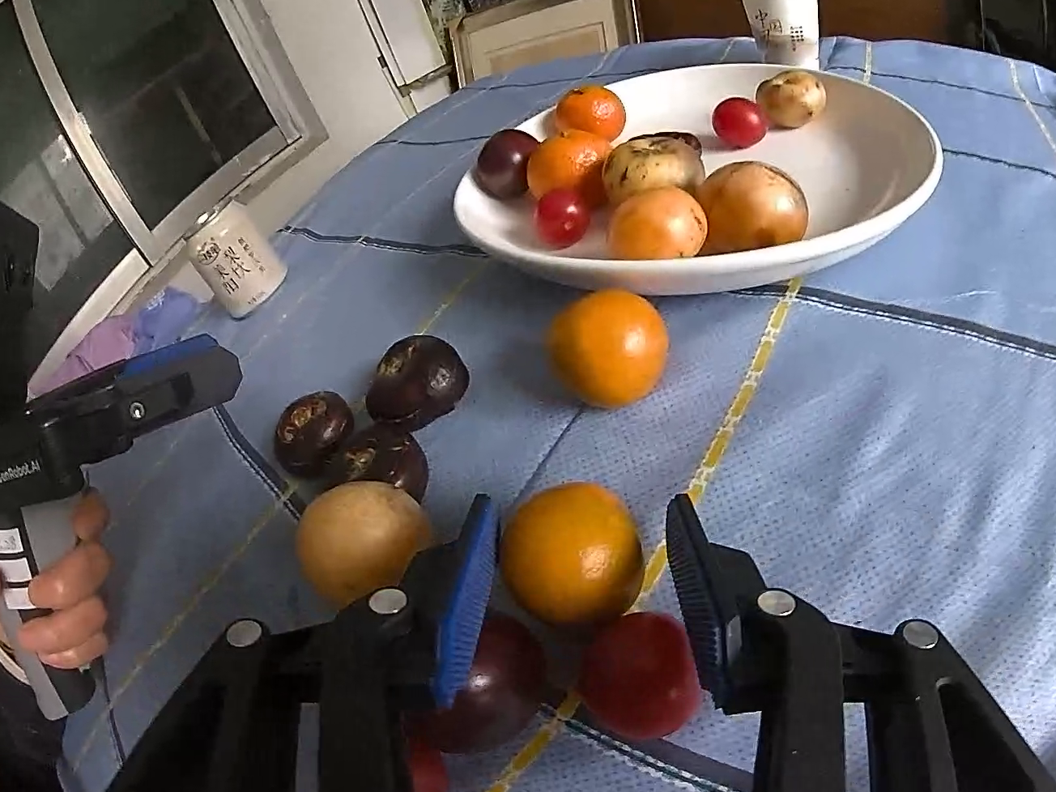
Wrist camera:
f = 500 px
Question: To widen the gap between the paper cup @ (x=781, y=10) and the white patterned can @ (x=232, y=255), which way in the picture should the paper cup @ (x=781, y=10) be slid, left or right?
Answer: Right.

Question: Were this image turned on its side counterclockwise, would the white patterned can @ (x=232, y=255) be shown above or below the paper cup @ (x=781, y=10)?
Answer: Below.

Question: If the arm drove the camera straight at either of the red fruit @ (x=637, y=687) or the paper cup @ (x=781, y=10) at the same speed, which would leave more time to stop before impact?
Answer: The paper cup.

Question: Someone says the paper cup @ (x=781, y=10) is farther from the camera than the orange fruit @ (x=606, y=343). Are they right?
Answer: Yes.

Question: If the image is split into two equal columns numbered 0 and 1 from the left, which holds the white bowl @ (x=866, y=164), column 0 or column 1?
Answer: Column 1.

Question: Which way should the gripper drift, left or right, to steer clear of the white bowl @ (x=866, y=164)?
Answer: Left.

